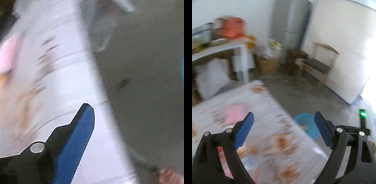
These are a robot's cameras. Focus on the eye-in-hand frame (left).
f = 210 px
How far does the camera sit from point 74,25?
That's 13.9 inches.

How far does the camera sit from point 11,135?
That's 14.1 inches.

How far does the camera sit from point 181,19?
That's 28.2 inches.

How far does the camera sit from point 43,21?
That's 15.7 inches.

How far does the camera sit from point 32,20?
That's 18.3 inches.

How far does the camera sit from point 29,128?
That's 11.9 inches.

